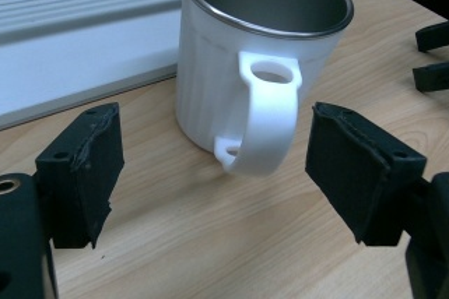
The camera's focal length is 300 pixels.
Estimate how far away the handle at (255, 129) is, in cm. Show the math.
Actual span ≈ 5.5 cm
Endpoints: (249, 174), (267, 56)
Span in the image = sqrt((267 - 249)^2 + (174 - 56)^2) = 119 px
Distance from the camera = focal length * actual span / span in the image = 300 * 5.5 / 119 = 13.9 cm
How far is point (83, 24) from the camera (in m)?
0.257
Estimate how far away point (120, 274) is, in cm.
15.5
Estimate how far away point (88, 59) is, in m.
0.232
